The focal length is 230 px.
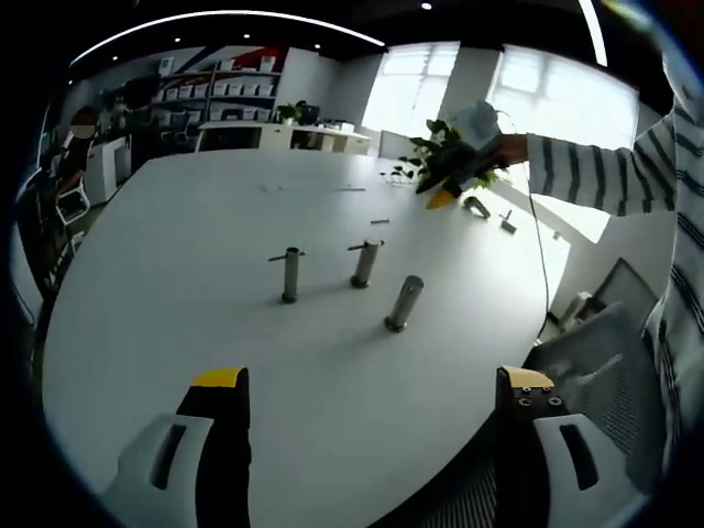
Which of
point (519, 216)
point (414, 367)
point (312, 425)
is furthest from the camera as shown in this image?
point (519, 216)

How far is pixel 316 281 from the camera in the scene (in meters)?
0.287

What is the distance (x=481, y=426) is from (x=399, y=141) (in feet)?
6.101

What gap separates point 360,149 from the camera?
9.891 ft

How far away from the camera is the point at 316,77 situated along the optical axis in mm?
3761

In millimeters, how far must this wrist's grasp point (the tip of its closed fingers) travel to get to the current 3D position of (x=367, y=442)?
84

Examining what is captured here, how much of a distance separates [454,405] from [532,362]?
0.175m

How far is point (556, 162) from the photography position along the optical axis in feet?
0.797

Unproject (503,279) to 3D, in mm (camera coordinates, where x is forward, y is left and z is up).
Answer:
(433, -284, -23)

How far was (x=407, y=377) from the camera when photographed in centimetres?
20.8

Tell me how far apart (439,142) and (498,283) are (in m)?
0.682

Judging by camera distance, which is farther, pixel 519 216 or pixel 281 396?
pixel 519 216

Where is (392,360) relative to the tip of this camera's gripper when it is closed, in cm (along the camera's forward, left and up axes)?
(10.5, -2.0, -3.3)

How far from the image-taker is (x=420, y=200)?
0.731m

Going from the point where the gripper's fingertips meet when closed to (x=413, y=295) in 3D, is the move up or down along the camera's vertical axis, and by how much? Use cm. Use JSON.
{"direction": "up", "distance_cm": 3.3}

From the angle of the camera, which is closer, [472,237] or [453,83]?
[472,237]

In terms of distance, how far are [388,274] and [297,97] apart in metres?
5.324

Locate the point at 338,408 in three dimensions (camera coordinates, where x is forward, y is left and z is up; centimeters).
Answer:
(16.6, 2.5, -11.5)

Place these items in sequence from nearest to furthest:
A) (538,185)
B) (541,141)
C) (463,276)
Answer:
(541,141) < (538,185) < (463,276)

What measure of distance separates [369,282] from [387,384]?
0.143 m

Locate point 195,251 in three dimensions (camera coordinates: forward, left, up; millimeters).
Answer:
(262, 244, 25)

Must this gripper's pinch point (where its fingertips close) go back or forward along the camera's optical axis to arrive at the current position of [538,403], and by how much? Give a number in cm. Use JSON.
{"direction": "back", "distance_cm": 5.2}

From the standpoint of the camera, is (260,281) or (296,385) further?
(260,281)

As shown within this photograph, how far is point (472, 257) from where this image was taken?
47.6cm

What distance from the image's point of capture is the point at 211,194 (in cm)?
41.2

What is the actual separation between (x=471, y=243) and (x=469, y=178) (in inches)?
9.92

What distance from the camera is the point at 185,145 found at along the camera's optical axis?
9.209ft
